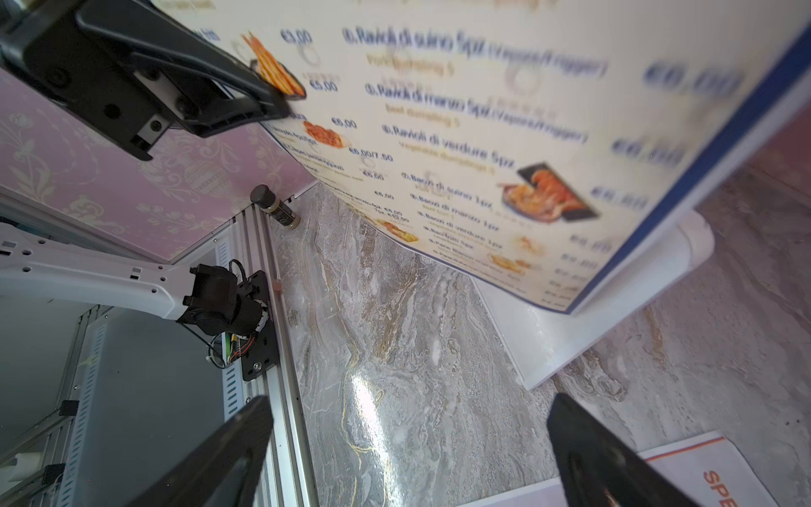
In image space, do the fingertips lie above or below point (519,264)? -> below
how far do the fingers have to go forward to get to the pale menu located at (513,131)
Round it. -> 0.04 meters
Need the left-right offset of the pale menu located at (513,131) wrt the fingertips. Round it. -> right 0.03 meters
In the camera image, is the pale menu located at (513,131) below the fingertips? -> no
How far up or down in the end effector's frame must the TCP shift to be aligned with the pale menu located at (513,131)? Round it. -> up 0.08 meters
